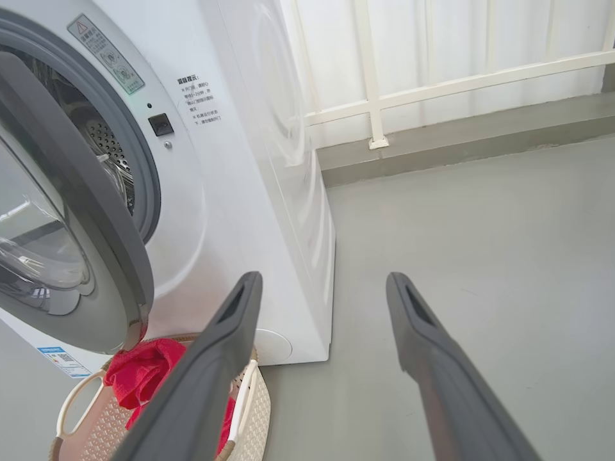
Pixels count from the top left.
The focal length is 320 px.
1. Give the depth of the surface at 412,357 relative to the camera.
Around 82mm.
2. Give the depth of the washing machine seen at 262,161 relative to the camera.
Around 396mm.
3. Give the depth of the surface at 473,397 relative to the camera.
Around 60mm.
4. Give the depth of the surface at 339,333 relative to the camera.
Around 652mm.
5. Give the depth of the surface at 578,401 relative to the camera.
Around 430mm.
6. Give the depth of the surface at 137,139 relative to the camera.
Around 389mm.
